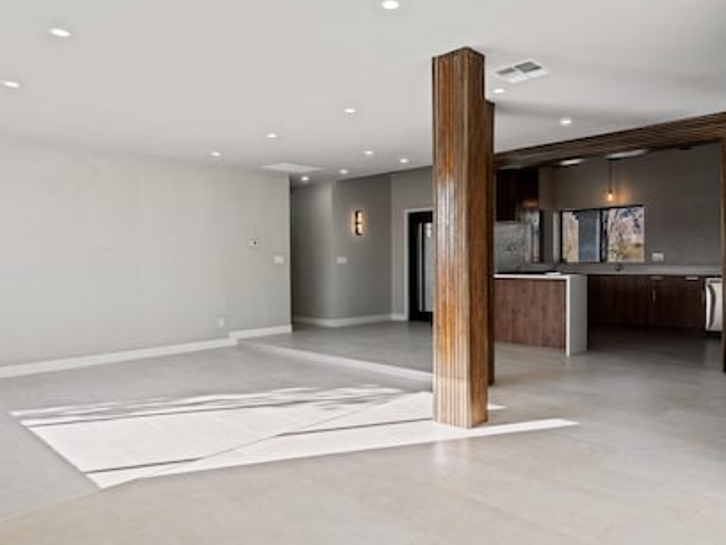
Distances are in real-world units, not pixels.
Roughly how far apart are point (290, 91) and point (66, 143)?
344 cm

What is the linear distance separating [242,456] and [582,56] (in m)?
3.76

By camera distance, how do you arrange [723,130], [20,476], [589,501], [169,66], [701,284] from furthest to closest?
[701,284] > [723,130] > [169,66] > [20,476] > [589,501]

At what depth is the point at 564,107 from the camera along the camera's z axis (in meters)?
5.58

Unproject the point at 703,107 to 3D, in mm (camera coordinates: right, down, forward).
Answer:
(3488, -1684, 5639)

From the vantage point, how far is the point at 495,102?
5.44 meters

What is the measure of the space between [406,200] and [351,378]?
17.5 ft

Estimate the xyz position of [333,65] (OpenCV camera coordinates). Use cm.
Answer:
(-22, -161, 432)

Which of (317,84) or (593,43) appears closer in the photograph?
(593,43)

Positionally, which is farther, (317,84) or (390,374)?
(390,374)

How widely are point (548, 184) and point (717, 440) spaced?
24.8 ft

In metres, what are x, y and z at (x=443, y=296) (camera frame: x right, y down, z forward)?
(0.60, 0.18, 4.08)

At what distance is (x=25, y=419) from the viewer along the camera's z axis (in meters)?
4.65

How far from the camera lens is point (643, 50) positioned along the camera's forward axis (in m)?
4.05

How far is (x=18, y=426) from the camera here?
444cm

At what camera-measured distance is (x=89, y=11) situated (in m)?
3.35

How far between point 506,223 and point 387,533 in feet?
23.6

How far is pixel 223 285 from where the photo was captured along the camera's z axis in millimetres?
8567

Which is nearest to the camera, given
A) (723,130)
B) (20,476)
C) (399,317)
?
(20,476)

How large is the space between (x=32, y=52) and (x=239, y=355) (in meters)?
4.66

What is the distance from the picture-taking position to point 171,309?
26.2ft

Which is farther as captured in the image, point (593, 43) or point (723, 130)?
point (723, 130)

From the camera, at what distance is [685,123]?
6165mm
